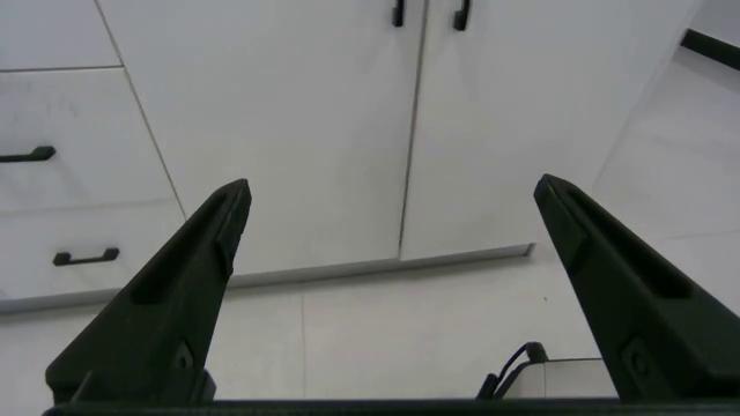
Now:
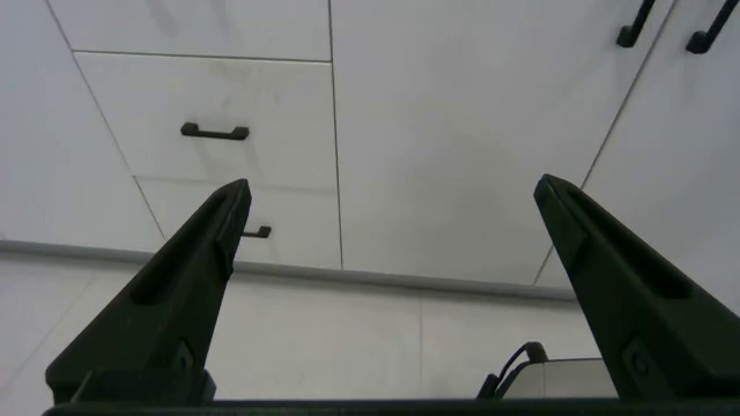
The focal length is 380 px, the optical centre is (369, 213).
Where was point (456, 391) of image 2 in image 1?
[337, 374]
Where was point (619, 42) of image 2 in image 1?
[392, 21]
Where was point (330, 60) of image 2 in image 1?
[121, 64]
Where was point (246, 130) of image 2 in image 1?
[50, 148]
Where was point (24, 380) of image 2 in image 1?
out of view
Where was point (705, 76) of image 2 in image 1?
[476, 48]
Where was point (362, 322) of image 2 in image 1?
[241, 328]
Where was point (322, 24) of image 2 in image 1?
[96, 27]
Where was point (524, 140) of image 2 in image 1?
[342, 123]
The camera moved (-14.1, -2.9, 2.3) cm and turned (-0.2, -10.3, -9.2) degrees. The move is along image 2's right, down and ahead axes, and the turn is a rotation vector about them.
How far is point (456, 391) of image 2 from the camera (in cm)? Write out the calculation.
Match in image 1: (337, 374)
Lens distortion: small
Corrected for the turn = (337, 374) rotated by (0.2, 10.3, 9.2) degrees = (380, 370)
Parallax in x = 380 - 456 = -76 px
Pixels from centre = 380 - 369 = 11 px
Depth = (focal length × move right - pixels from centre × move ahead) / parallax = (380 × (-14.1) - 11 × 2.3) / (-76) = (-5358 - 25.3) / (-76) = -5383.3 / (-76) = 70.8 cm
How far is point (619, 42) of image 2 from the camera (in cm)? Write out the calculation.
Match in image 1: (392, 21)
Lens distortion: small
Corrected for the turn = (392, 21) rotated by (0.2, 10.3, 9.2) degrees = (494, 25)
Parallax in x = 494 - 619 = -125 px
Pixels from centre = 494 - 369 = 125 px
Depth = (focal length × move right - pixels from centre × move ahead) / parallax = (380 × (-14.1) - 125 × 2.3) / (-125) = (-5358 - 287.5) / (-125) = -5645.5 / (-125) = 45.2 cm
